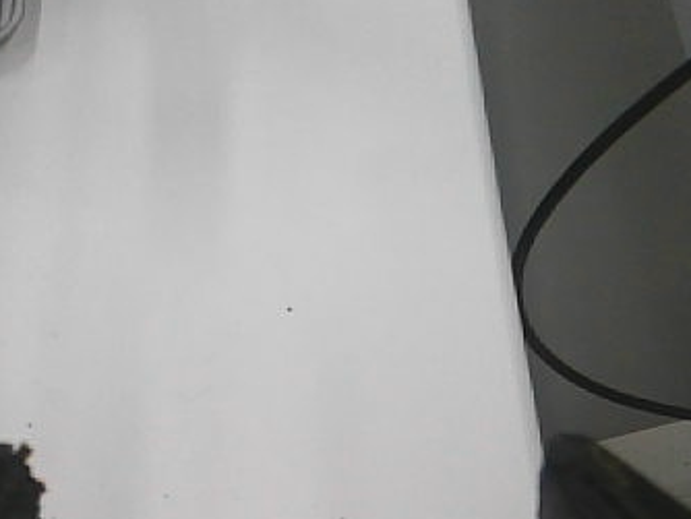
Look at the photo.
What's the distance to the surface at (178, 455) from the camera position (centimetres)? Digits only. 31.3
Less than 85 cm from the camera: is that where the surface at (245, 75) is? yes
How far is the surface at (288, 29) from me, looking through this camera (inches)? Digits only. 16.1
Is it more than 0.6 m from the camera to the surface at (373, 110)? no
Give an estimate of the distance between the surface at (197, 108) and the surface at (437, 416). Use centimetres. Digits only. 14.6
